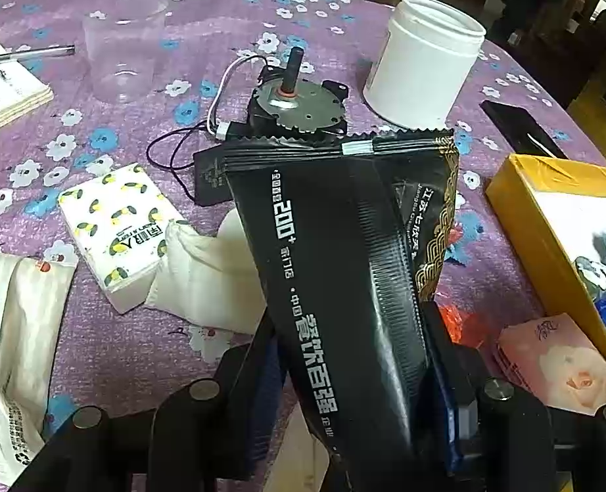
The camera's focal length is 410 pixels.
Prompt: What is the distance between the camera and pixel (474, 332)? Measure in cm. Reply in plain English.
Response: It's 22.3 cm away.

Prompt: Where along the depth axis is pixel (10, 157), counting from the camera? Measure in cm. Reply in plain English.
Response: 22.6 cm.

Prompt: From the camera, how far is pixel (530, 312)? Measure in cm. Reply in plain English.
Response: I'd say 24.0 cm.

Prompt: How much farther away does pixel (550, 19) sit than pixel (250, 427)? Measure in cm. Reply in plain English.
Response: Roughly 253.2 cm.

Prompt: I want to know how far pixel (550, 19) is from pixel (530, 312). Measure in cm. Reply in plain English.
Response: Just about 366.1 cm.

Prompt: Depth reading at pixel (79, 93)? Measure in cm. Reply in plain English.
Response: Roughly 28.3 cm.

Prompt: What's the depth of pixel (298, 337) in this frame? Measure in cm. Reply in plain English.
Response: I'd estimate 9.7 cm.

